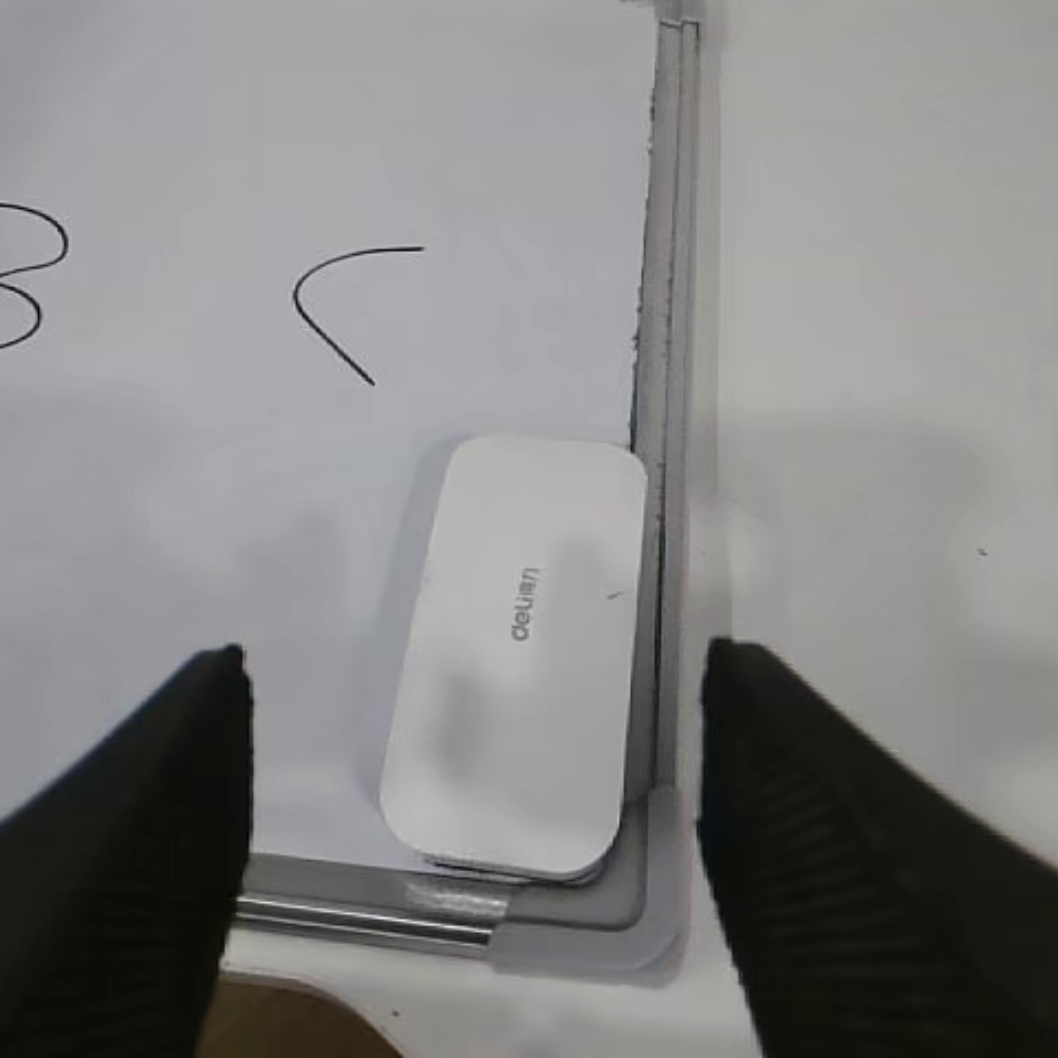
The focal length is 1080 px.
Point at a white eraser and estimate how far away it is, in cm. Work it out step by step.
Position in the image: (521, 653)
Endpoints: (407, 634), (632, 670)
Span in the image = sqrt((632 - 407)^2 + (670 - 634)^2) = 228 px
Actual span ≈ 6.0 cm
Depth = focal length * actual span / span in the image = 1080 * 6.0 / 228 = 28.4 cm
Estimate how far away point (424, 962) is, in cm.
27.8
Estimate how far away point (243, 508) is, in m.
0.358
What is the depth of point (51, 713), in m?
0.321
